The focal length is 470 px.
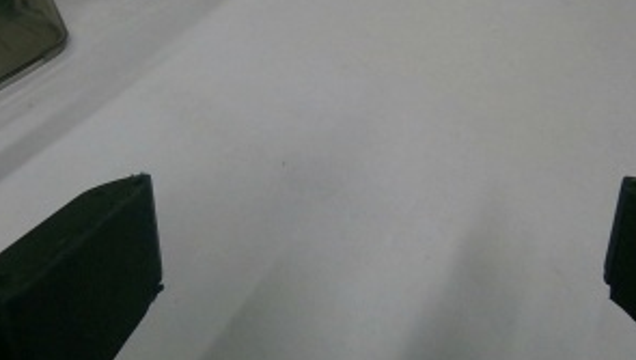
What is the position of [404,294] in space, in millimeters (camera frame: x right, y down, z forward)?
(24, 32, 132)

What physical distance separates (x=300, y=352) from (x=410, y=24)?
142mm

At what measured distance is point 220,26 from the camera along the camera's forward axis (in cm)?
18.8

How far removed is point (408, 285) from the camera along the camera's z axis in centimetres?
13.3

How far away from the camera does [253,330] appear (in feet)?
0.406

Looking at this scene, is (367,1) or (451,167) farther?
(367,1)

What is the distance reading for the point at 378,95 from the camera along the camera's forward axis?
0.569ft

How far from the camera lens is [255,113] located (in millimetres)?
164

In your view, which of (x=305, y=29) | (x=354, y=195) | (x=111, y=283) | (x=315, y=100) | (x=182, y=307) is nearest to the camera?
(x=111, y=283)

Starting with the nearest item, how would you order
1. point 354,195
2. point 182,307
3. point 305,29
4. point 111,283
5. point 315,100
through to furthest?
point 111,283 < point 182,307 < point 354,195 < point 315,100 < point 305,29

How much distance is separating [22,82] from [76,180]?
4.9 cm

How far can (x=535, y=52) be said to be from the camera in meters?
0.194

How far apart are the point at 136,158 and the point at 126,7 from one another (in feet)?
0.253

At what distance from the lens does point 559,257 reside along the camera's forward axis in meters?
0.141

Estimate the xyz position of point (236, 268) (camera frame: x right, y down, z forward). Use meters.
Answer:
(-0.023, 0.025, 0.133)

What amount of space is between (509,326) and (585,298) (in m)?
0.026

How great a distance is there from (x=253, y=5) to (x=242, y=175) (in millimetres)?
87

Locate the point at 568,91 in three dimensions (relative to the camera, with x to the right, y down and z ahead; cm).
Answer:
(10.1, -3.6, 18.3)

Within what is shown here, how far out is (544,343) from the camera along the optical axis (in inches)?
4.96

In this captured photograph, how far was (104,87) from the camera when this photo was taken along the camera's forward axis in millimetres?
166

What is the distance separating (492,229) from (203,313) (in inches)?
3.50

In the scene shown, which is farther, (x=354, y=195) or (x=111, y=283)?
(x=354, y=195)

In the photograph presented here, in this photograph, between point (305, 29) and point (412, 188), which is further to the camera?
point (305, 29)
